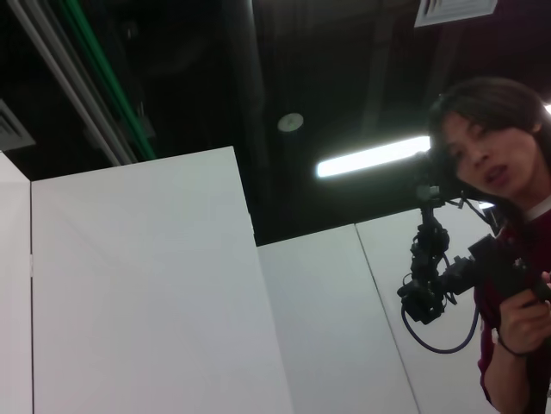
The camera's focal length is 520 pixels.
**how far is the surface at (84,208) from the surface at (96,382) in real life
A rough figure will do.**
13 in

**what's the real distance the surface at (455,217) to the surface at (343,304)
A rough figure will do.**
17 in

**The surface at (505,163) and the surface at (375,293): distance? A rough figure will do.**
26 in

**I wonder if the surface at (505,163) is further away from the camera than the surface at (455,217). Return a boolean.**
false

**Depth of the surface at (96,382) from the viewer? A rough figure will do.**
33 in

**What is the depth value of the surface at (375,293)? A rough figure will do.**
59 in

